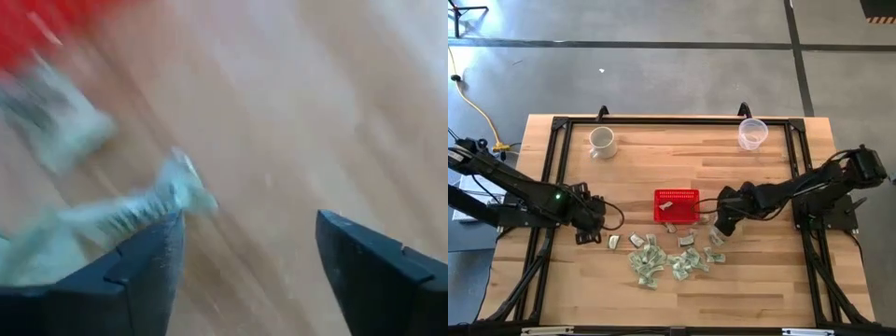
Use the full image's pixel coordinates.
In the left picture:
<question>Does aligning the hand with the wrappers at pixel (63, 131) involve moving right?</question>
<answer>No</answer>
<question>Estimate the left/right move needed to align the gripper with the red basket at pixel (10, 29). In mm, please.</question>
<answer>Probably 108 millimeters left.</answer>
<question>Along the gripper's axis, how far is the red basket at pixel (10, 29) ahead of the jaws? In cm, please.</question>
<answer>5.3 centimeters ahead.</answer>
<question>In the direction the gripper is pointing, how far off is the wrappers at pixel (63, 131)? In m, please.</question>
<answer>The wrappers at pixel (63, 131) is 0.034 meters ahead.</answer>
